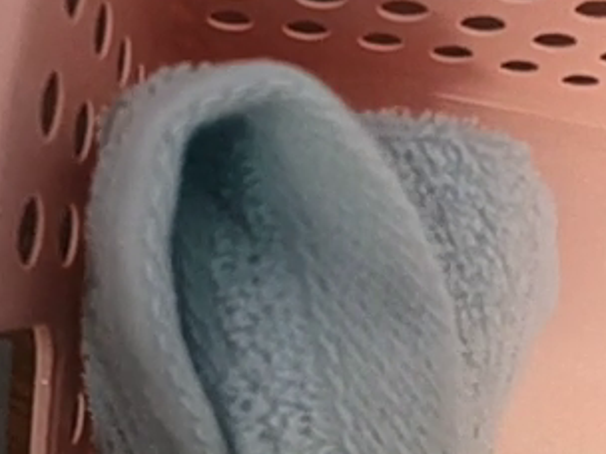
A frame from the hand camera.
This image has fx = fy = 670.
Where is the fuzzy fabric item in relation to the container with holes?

Inside the container

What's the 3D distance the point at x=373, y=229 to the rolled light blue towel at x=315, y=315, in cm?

approx 1.1 centimeters

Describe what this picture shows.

A light blue, fuzzy piece of fabric, folded or rolled over on itself, sits inside a pink plastic basket with oval holes.

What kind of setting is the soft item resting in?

It is resting in a pink plastic basket with perforated sides.

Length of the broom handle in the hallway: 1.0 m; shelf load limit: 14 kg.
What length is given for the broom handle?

1.0 m

